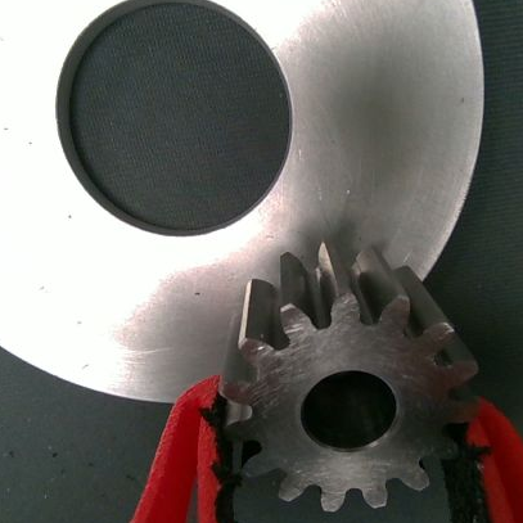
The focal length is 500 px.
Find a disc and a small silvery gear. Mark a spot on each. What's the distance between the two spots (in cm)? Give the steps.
Disc: pixel (382, 157), depth ≈ 11.0 cm
Small silvery gear: pixel (350, 395), depth ≈ 8.3 cm
Gap across the image ≈ 4.7 cm
Depth gap = 11.0 - 8.3 = 2.7 cm
Distance = √(gap across the image² + depth gap²) = √(4.7² + 2.7²) = 5.4 cm
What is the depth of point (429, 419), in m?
0.078
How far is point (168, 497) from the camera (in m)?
0.068
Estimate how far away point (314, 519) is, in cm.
15.0
